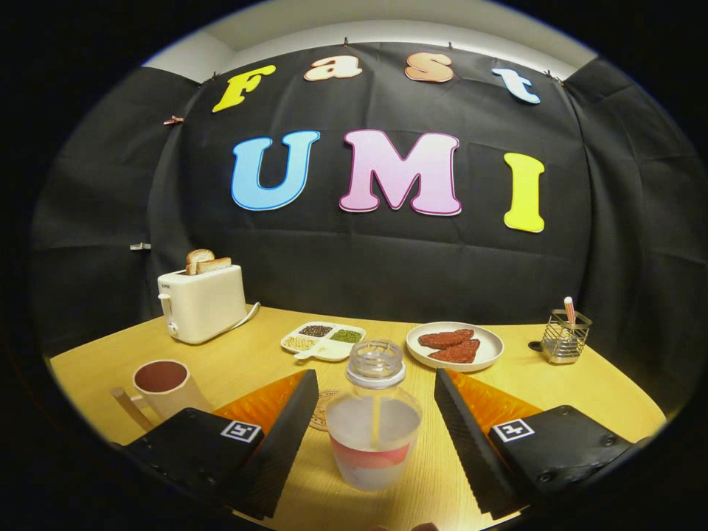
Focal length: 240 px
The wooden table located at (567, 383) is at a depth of 22.8 cm.
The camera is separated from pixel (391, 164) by 62.0 cm.
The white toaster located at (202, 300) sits 44.2 cm from the camera.
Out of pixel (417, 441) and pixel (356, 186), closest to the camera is pixel (417, 441).
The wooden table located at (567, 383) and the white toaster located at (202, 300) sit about 72.1 cm from each other.
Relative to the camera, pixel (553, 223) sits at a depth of 56.1 cm.
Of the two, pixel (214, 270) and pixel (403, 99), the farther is pixel (403, 99).
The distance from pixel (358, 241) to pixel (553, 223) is 62.4 cm.
